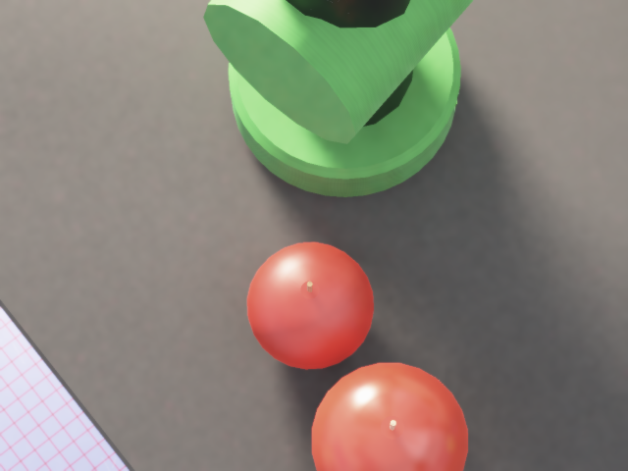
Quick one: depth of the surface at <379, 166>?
Estimated at 778mm.
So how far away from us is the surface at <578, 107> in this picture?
Close to 823mm.
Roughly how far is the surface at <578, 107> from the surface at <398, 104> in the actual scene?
My estimate is 103mm.
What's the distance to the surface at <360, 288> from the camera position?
Somewhere near 746mm.
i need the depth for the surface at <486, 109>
Somewhere near 823mm.
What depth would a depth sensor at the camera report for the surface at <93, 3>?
844mm or so.
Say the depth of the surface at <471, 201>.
About 808mm from the camera.
